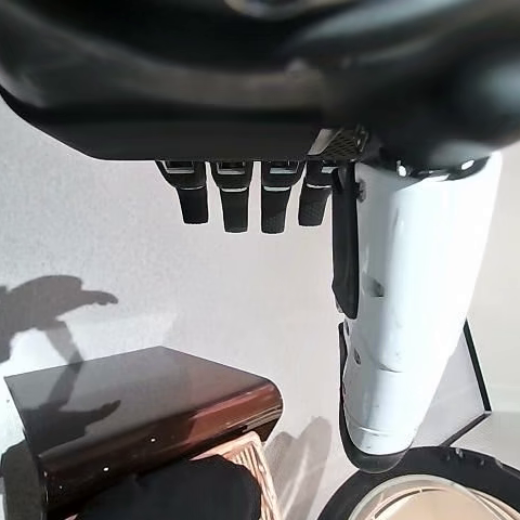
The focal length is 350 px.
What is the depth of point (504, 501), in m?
0.528
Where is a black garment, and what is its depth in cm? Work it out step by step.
Pixel: (211, 488)
Edges: (112, 488), (259, 488)
Apparent span = 259 − 112 = 147 px
Real span ≈ 15.9 cm
Distance = focal length × real span / apparent span = 350 × 15.9 / 147 = 37.9 cm
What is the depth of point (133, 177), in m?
0.822
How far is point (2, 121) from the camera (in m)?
0.677
